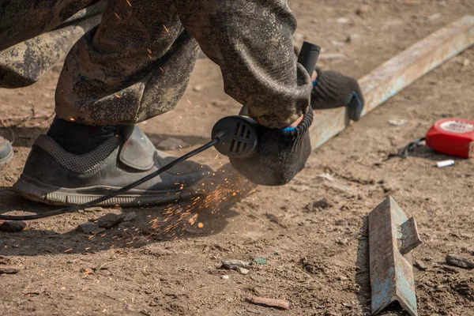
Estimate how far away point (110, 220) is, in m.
5.070
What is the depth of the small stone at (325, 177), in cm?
625.2
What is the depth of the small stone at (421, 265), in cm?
462.9
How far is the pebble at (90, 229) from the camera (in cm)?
493.7
